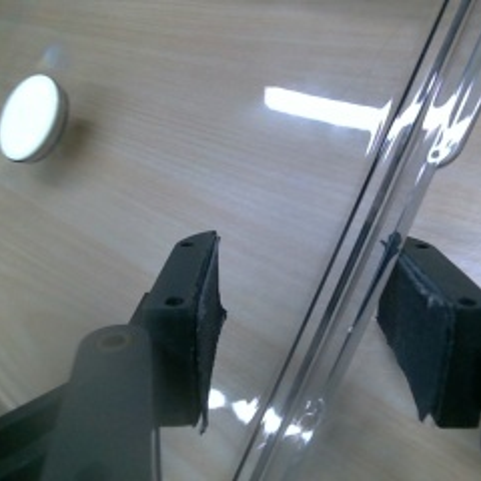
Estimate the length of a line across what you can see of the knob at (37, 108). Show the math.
Real size ≈ 3.5 cm
Endpoints: (12, 158), (53, 78)
Apparent size = sqrt((53 - 12)^2 + (158 - 78)^2) = 90 px
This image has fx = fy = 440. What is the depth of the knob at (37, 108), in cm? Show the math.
Depth = focal length * real size / apparent size = 440 * 3.5 / 90 = 17.1 cm
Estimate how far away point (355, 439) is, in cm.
10.3
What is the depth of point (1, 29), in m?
0.248
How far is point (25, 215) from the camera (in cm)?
18.3
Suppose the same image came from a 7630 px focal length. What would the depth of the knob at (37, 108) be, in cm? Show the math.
Depth = focal length * real size / apparent size = 7630 * 3.5 / 90 = 296.7 cm
